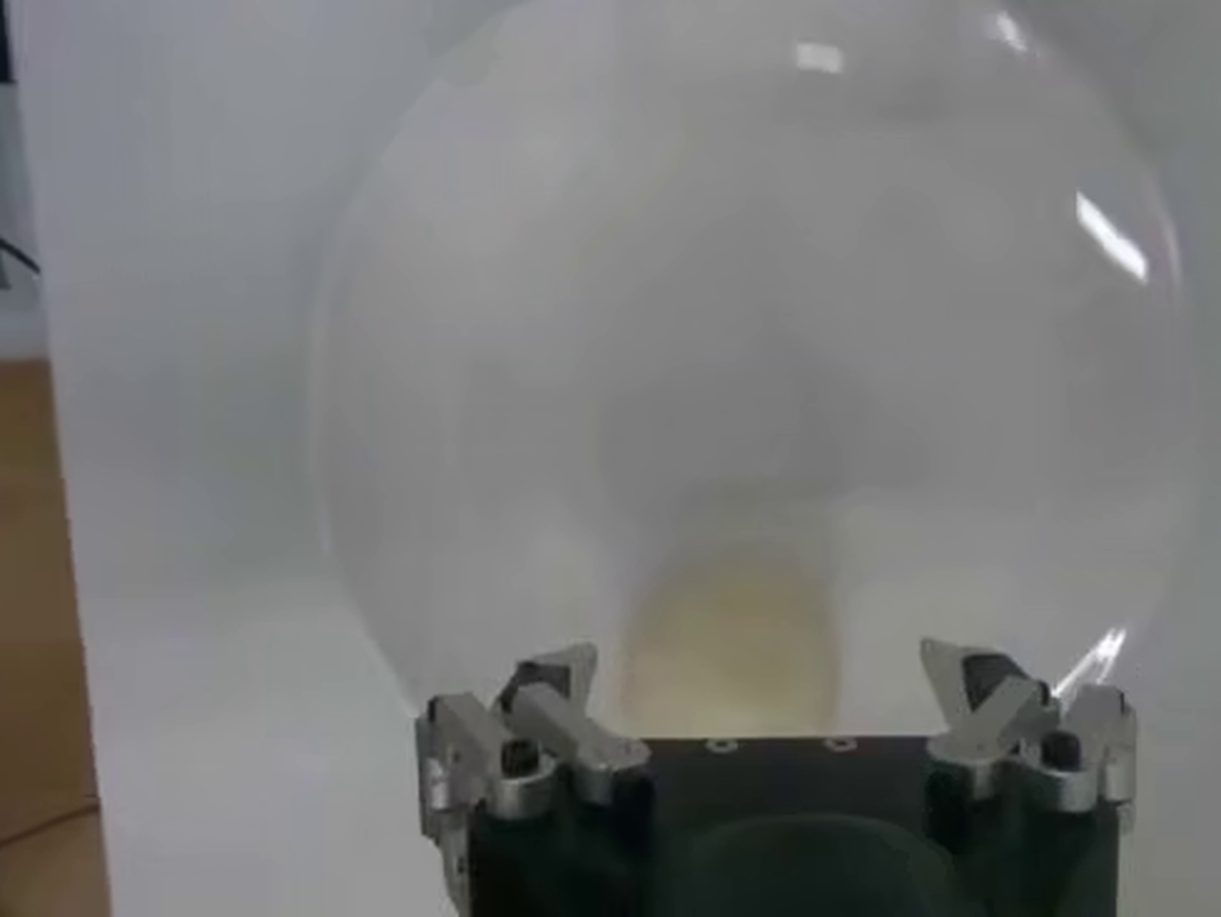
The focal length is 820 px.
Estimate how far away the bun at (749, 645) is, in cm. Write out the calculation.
True size ≈ 7.6 cm
Edges: (629, 645), (833, 645)
Size in pixels = 833 − 629 = 204 px
Depth = focal length × true size / size in pixels = 820 × 7.6 / 204 = 30.5 cm
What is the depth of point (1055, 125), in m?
0.299
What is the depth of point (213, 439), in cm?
27.0
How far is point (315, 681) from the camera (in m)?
0.281
